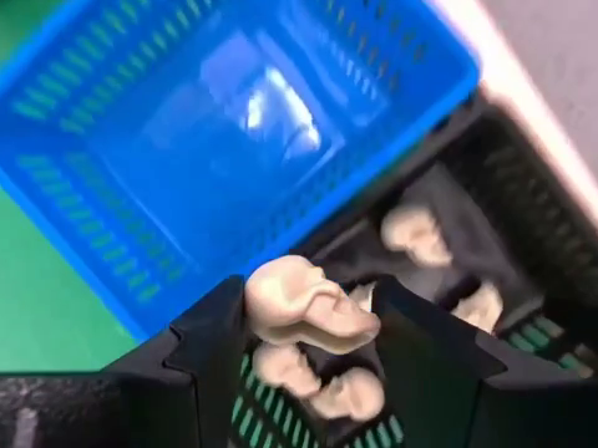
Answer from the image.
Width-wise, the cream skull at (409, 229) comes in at 2.1 centimetres.
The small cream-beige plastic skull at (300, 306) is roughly 2.0 centimetres across.
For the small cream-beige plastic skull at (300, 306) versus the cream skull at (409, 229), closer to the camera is the small cream-beige plastic skull.
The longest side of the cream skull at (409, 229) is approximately 3.3 centimetres.
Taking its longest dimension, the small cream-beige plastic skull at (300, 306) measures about 3.0 centimetres.
